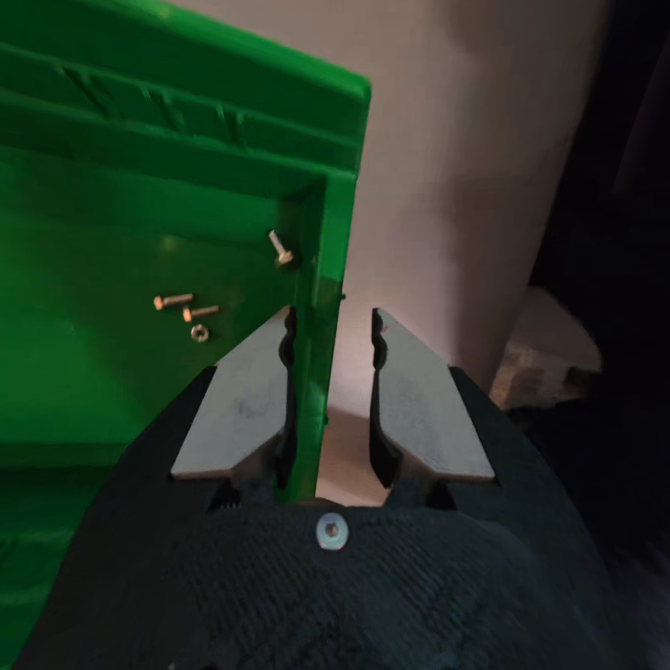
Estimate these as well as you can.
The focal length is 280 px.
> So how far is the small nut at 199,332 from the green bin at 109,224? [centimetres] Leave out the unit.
7.6
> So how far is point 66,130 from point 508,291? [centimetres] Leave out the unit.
28.5
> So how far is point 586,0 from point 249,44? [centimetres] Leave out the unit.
28.6
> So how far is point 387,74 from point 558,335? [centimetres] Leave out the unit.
24.6
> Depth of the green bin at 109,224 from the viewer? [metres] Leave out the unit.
0.158
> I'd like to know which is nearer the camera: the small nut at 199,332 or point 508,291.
small nut at 199,332
